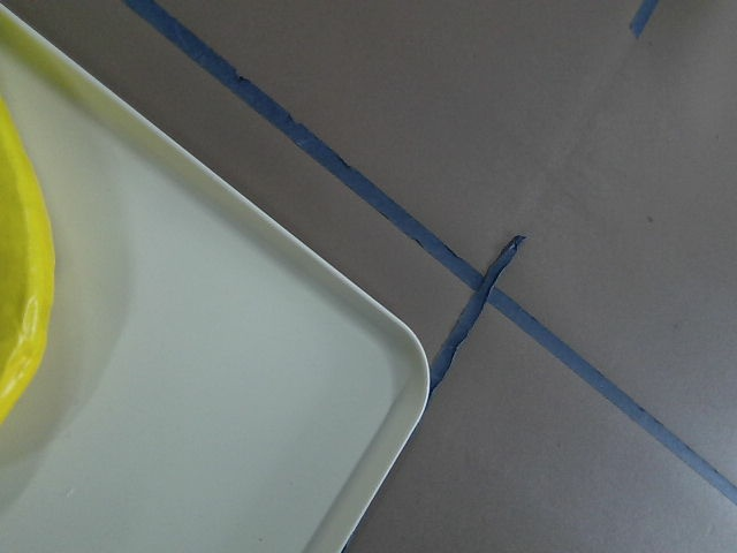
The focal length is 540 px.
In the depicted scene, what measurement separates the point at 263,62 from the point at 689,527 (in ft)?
1.248

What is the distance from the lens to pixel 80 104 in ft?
0.723

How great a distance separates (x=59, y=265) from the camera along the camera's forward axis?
8.54 inches

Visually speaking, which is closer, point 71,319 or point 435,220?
point 71,319

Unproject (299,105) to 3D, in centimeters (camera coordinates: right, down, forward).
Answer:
(-3.3, -8.4, 25.9)

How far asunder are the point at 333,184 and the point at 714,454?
1.029 ft

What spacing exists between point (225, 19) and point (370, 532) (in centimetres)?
25.4

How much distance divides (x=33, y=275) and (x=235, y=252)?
79 millimetres

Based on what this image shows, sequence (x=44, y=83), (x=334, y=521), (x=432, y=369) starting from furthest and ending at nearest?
(x=432, y=369)
(x=334, y=521)
(x=44, y=83)

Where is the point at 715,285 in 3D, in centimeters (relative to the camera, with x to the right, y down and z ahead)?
(23.8, 0.4, 36.7)

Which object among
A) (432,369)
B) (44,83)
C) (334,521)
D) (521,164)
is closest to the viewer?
(44,83)

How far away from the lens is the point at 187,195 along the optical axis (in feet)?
0.773

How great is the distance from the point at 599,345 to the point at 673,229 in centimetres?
9.9

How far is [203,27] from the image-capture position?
9.60 inches

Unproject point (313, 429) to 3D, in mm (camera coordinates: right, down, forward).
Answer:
(-26, 70, 252)

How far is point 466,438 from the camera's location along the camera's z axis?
286mm

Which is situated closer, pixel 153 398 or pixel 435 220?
pixel 153 398

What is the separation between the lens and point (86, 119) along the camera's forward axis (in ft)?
0.729

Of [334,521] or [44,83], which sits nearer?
[44,83]

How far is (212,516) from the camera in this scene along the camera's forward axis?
0.234 meters

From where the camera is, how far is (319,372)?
254mm

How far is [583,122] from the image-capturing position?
327mm

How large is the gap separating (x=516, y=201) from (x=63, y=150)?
226 millimetres
